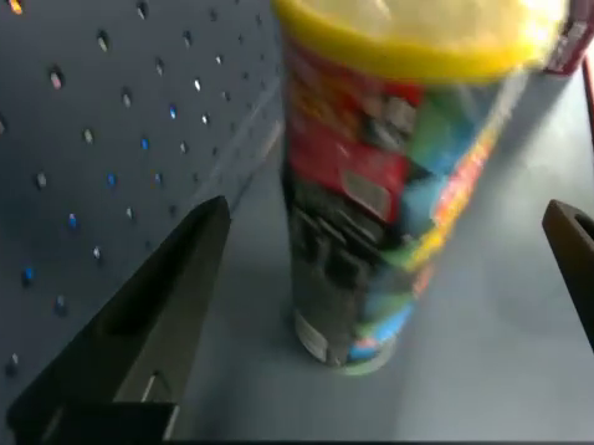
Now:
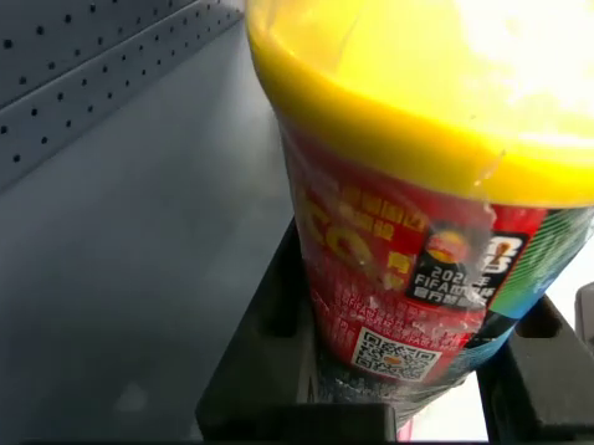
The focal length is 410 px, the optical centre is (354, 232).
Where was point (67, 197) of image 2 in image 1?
hidden
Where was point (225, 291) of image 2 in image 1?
[471, 307]
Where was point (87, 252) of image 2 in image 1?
hidden
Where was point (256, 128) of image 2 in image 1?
hidden
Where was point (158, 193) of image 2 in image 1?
hidden
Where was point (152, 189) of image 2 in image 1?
hidden
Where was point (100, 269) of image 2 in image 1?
hidden
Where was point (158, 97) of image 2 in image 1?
hidden
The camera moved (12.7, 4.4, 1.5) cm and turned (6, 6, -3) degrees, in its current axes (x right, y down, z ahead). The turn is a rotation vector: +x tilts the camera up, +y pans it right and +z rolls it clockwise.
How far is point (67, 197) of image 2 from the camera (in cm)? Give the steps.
Match in image 1: hidden, so can't triangulate
Depth by eye: about 28.6 cm
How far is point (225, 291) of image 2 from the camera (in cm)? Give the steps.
Match in image 1: (471, 307)
Lens distortion: small
Without the rotation = (471, 307) rotated by (-6, -6, 3) degrees = (423, 355)
Disparity in x = 423 - 225 = 198 px
Pixels from centre = 423 - 354 = 69 px
Depth = (focal length * move right - pixels from centre * move ahead) / disparity = (410 * 12.7 - 69 * 1.5) / 198 = (5207 - 103.5) / 198 = 5103.5 / 198 = 25.8 cm
